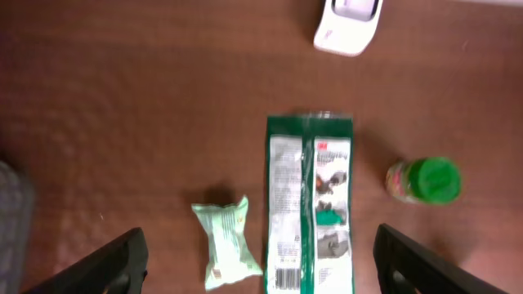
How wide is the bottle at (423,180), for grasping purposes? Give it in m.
0.063 metres

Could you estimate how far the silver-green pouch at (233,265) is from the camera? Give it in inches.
14.2 inches

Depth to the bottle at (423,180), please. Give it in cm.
36.7 centimetres

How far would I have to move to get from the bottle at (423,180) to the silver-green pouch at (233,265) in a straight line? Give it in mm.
289 millimetres

